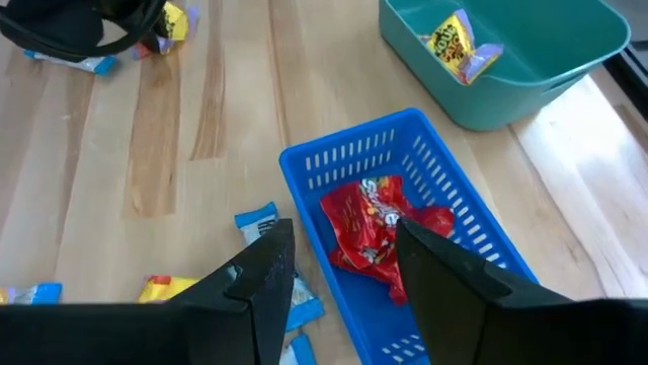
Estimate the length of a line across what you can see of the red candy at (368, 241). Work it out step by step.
Physical span ≈ 7.2 cm
Edges: (351, 270), (401, 191)
Span in pixels = √((401 − 351)² + (270 − 191)²) = 93 px
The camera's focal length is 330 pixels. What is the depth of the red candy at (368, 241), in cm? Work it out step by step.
Depth = focal length × physical span / span in pixels = 330 × 7.2 / 93 = 25.5 cm
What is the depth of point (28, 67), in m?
0.337
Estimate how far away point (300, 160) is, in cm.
23.5
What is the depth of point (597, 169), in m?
0.293
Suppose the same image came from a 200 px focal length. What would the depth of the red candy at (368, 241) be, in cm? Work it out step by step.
Depth = focal length × physical span / span in pixels = 200 × 7.2 / 93 = 15.5 cm
